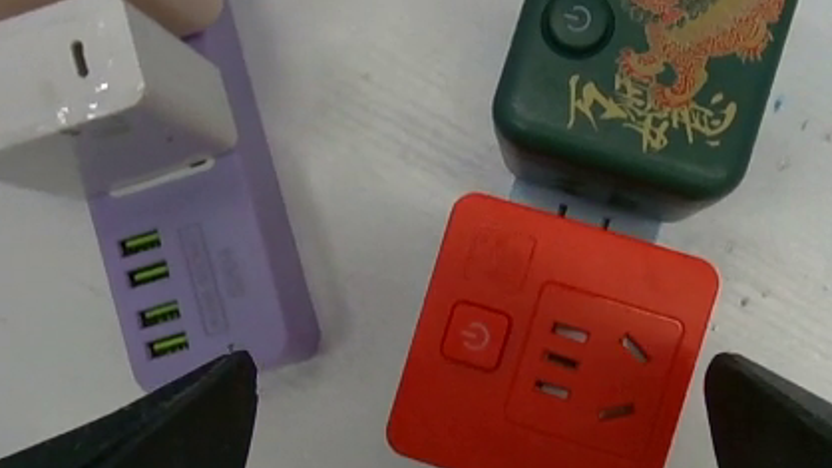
Would turning the camera right reduce the error in centring the red cube socket adapter near (562, 327)?
a. no
b. yes
Answer: b.
If y grows downward from the top of the photo, does the dark green cube adapter near (655, 22) have a smaller y than the red cube socket adapter near (562, 327)?
a. yes
b. no
Answer: a.
In a coordinate system for this image where y increases upward, would the red cube socket adapter near (562, 327) get a higher y value than the dark green cube adapter near (655, 22)?
a. no
b. yes
Answer: a.
